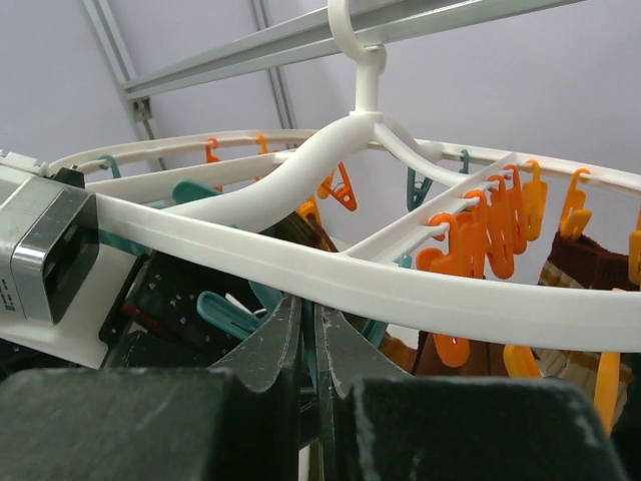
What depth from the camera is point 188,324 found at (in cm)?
16.7

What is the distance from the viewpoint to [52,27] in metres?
0.650

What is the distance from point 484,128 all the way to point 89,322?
1.824 ft

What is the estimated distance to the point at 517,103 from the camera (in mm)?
506

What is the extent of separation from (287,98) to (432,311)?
35.49 inches

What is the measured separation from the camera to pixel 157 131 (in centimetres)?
76.9

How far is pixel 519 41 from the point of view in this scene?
0.474 metres

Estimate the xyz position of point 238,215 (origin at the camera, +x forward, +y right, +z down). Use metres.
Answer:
(0.176, -0.036, -0.012)

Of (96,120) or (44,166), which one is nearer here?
(44,166)

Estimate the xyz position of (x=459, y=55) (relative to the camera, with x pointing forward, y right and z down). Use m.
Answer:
(0.543, 0.194, -0.263)

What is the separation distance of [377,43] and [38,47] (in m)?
0.683

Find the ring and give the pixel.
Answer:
(331,270)

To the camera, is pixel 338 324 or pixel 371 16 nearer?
pixel 338 324

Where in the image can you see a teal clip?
(309,336)

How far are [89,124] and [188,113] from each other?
191 millimetres

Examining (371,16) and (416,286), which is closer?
(416,286)

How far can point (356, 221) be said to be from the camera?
935 mm

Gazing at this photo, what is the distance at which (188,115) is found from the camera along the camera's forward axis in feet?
2.718

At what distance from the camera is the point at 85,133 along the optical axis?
0.723 metres
